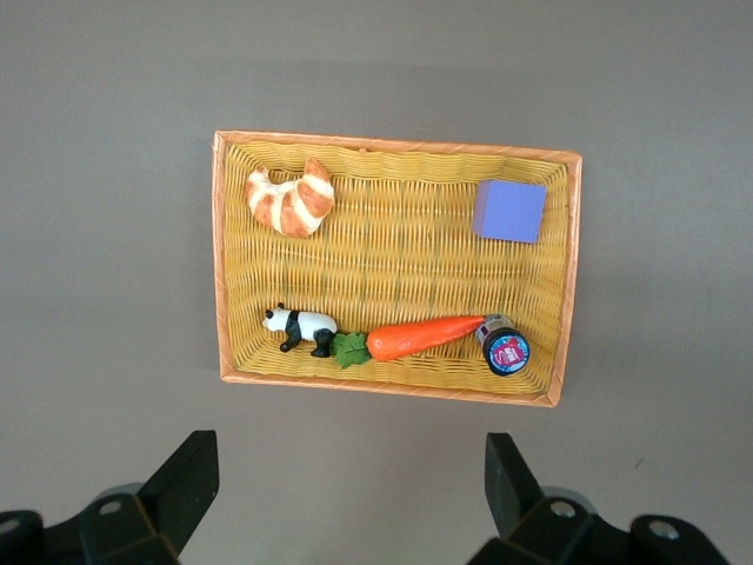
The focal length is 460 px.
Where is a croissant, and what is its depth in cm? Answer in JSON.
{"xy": [294, 206], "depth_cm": 51.0}
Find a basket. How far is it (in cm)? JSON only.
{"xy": [395, 256], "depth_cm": 56.1}
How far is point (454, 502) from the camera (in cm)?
61.3
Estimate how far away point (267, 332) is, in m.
0.578
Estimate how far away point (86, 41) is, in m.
0.538
